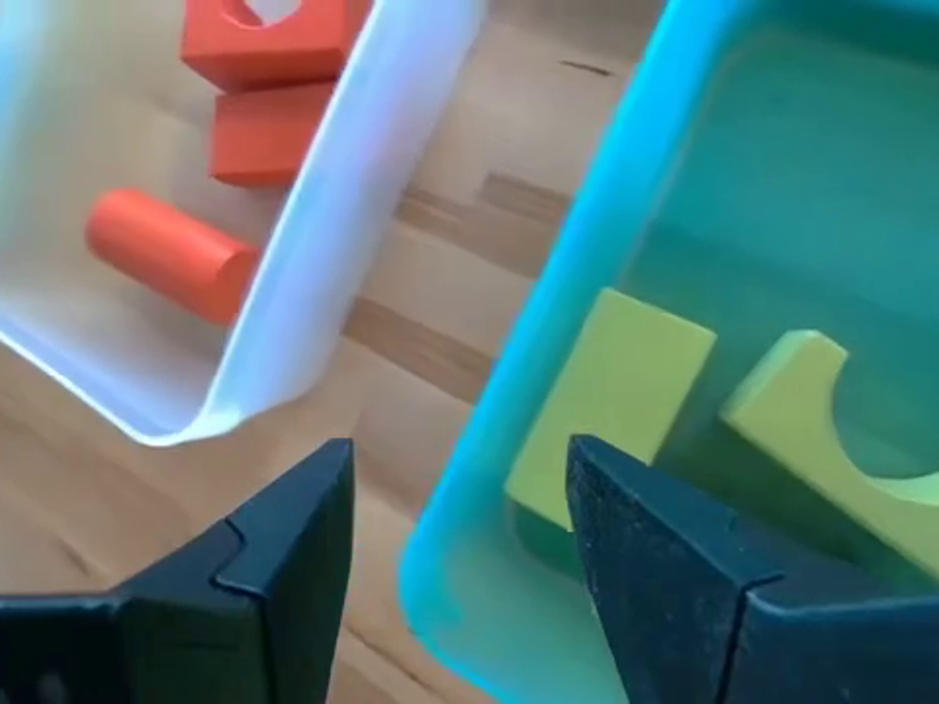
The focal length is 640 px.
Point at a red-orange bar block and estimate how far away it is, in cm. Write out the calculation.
Position in the image: (157, 245)
Endpoints: (151, 289), (188, 215)
Apparent size = sqrt((188 - 151)^2 + (289 - 215)^2) = 83 px
True size: about 2.9 cm
Distance = focal length * true size / apparent size = 640 * 2.9 / 83 = 22.4 cm
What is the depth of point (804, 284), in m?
0.174
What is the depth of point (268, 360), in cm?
18.1
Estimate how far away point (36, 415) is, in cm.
27.6
